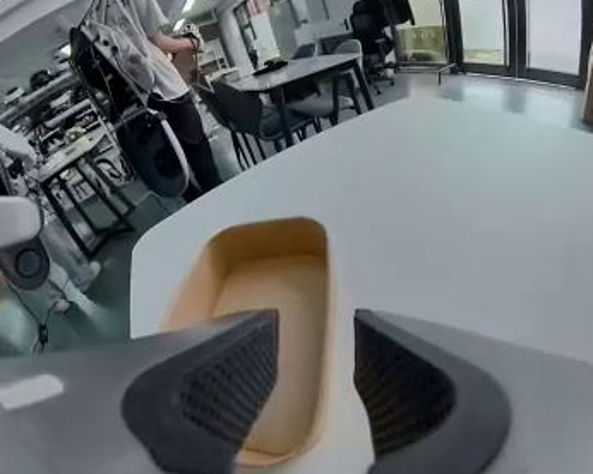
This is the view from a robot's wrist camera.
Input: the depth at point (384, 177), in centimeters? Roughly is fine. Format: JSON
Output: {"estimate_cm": 31}
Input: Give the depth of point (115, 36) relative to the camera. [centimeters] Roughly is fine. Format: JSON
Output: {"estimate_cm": 76}
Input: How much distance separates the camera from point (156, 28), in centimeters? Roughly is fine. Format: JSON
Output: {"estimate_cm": 85}
